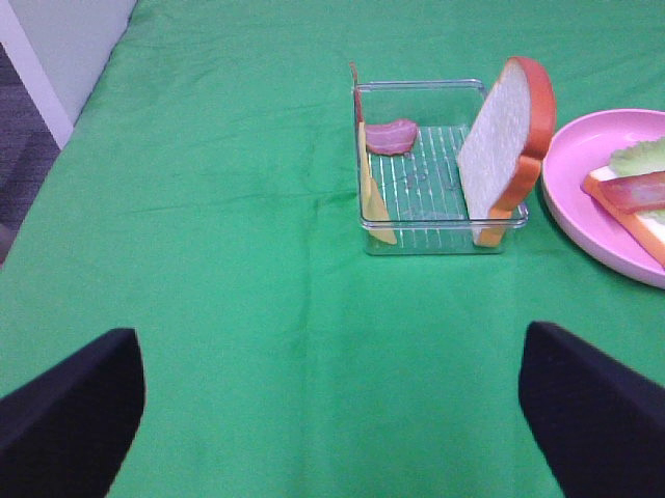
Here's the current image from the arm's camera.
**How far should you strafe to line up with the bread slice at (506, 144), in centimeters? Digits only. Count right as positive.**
+14.0

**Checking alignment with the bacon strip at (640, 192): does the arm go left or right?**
right

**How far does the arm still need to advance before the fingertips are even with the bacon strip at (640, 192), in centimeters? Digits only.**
31.5

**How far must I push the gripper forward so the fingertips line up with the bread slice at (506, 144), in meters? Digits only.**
0.290

